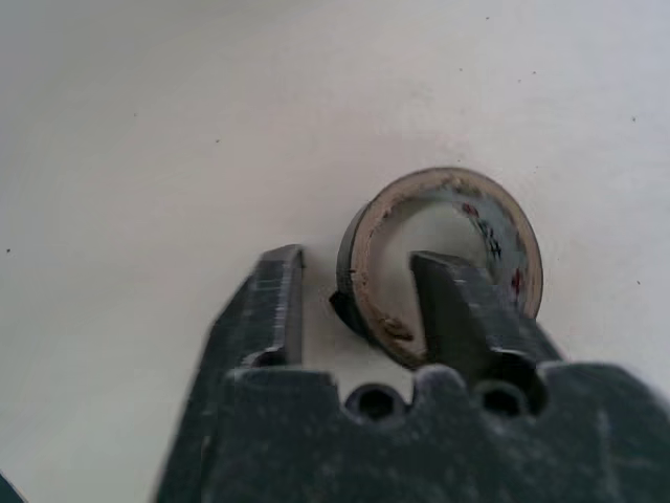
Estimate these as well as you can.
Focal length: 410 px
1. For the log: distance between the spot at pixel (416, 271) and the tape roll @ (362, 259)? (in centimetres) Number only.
1.9
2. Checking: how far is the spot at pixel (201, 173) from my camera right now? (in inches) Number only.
4.3
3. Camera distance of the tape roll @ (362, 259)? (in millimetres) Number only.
101
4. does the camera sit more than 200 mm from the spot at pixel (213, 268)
No
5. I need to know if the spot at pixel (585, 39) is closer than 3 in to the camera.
No
